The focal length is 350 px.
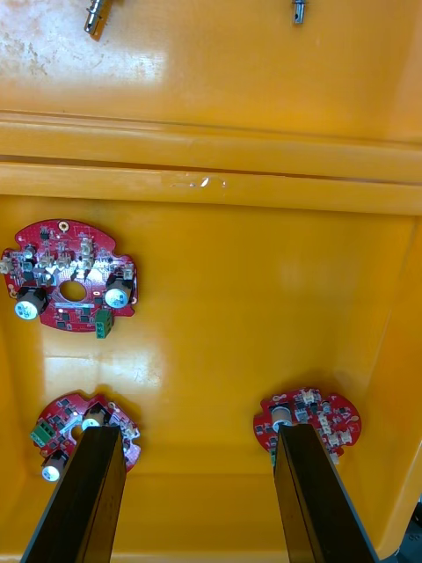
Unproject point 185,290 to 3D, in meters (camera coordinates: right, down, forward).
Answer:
(-0.013, 0.013, 0.255)

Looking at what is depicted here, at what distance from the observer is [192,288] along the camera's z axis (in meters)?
0.255

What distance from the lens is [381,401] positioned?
11.00 inches

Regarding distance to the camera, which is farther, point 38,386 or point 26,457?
point 26,457

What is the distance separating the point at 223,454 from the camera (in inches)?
12.60

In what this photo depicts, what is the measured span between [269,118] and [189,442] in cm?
27.5

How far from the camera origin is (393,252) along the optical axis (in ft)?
0.821

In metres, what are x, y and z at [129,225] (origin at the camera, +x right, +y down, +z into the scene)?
(-0.050, -0.032, 0.235)

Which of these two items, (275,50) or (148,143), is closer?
(148,143)

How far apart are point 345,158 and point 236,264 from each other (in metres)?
0.108

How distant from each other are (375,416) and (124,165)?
27.8 cm

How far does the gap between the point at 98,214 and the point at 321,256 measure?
159mm

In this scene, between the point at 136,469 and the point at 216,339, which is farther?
the point at 136,469

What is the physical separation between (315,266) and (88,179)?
167 millimetres

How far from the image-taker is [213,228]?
239 millimetres

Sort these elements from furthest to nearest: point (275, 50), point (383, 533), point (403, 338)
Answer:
point (383, 533) > point (403, 338) > point (275, 50)

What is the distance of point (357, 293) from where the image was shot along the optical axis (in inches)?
10.31

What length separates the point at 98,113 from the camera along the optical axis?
0.210 meters

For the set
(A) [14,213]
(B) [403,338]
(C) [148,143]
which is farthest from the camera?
(B) [403,338]

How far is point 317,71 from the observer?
0.207m

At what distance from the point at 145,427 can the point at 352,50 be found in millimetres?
320

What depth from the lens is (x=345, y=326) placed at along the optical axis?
27.3 cm

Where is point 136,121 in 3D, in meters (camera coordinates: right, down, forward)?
(-0.041, -0.093, 0.212)
